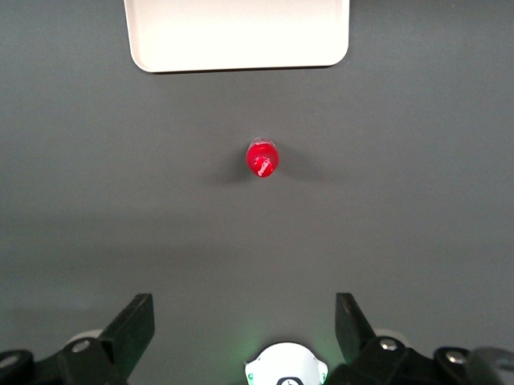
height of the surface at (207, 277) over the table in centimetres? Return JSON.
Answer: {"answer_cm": 0}
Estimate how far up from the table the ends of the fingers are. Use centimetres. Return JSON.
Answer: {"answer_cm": 45}
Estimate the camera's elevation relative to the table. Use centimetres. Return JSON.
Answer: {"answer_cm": 59}
